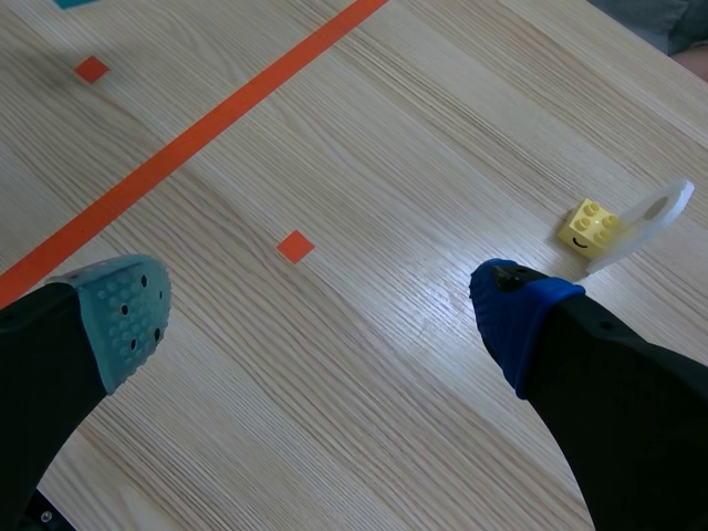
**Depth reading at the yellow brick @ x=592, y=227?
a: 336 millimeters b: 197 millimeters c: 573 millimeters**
a

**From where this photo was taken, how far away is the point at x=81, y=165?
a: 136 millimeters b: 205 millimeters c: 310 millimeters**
c

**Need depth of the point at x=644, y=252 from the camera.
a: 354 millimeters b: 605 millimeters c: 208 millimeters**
a

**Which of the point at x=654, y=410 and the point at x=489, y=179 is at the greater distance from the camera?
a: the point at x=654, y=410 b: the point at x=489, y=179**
b

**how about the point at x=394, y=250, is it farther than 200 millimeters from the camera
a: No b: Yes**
b

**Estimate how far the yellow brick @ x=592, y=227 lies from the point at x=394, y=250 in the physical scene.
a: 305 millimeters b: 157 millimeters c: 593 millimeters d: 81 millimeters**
b

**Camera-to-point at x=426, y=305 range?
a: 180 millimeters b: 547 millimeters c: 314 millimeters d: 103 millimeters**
c

